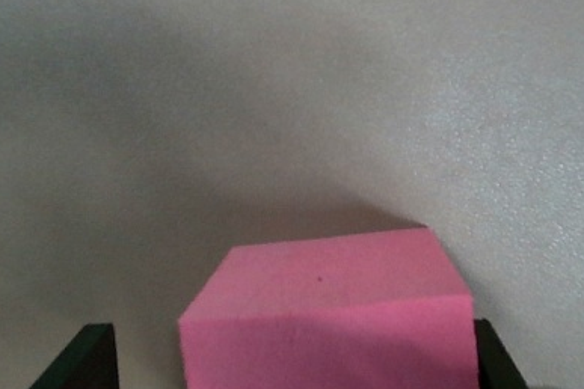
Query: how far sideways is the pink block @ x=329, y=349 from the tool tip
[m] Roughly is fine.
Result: Estimate: 0.01m to the right.
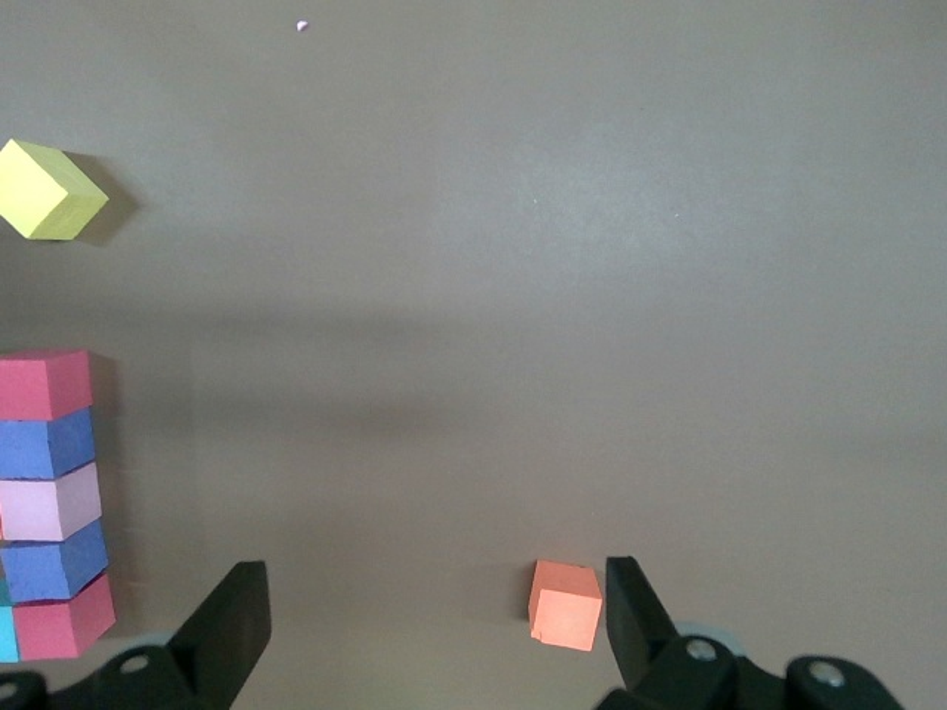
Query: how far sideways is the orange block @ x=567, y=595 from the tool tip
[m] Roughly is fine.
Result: Estimate: 0.10m to the right.
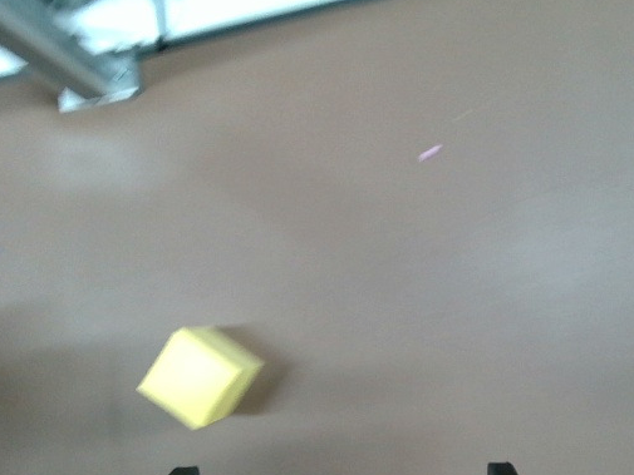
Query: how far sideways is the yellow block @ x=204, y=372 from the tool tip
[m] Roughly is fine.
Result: Estimate: 0.13m to the left.
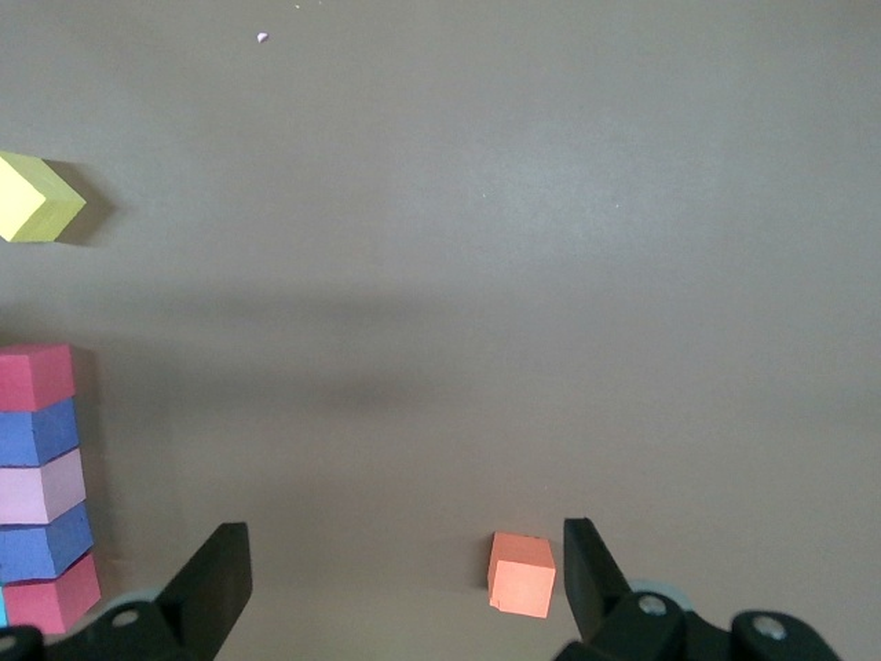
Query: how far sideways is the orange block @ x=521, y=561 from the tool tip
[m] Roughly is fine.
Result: Estimate: 0.10m to the right.
